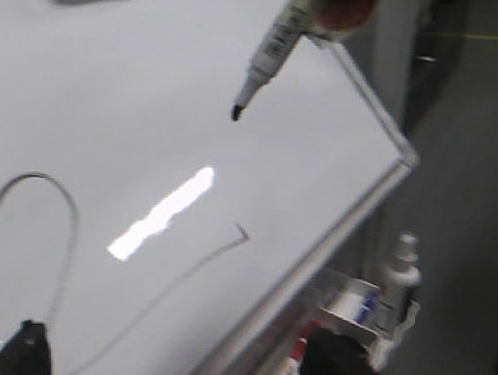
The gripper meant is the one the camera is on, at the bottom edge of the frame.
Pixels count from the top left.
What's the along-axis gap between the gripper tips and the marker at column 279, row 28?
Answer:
approx. 19.3 centimeters
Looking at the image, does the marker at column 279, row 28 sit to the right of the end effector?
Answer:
yes
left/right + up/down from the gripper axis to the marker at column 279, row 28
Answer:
4.9 centimeters right, then 4.0 centimeters up
